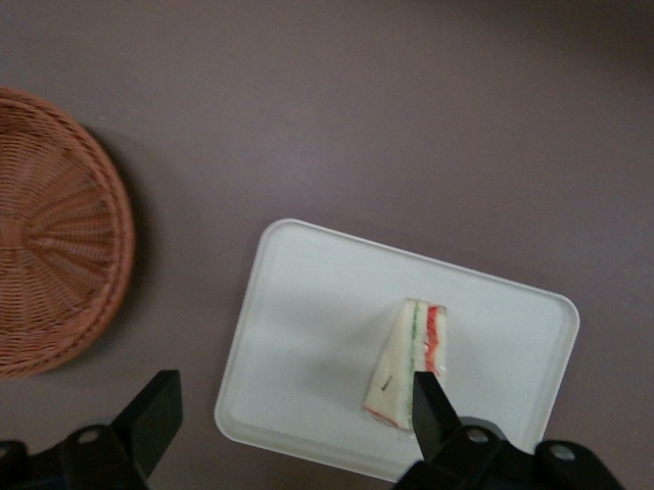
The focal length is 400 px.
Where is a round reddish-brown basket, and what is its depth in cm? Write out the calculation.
Position in the image: (66, 225)
Edge pixels: (67, 115), (67, 360)
Apparent size = 360 − 115 = 245 px
True size ≈ 24.4 cm
Distance = focal length × true size / apparent size = 400 × 24.4 / 245 = 39.8 cm
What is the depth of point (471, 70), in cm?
44.2
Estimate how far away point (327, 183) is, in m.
0.45
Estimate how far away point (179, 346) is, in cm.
45.5
